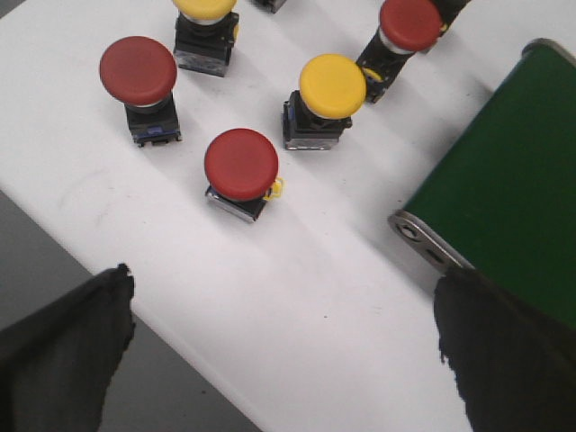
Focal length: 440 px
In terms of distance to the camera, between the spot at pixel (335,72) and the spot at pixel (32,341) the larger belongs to the spot at pixel (335,72).
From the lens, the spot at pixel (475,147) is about 25.3 cm away.
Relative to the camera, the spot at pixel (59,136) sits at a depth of 28.3 cm.
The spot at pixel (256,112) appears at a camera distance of 31.0 cm.
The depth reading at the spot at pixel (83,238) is 27.3 cm.
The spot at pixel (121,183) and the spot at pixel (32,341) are 22.9 cm apart.
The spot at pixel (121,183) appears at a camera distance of 28.4 cm.
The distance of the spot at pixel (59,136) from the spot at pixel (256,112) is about 12.8 cm.
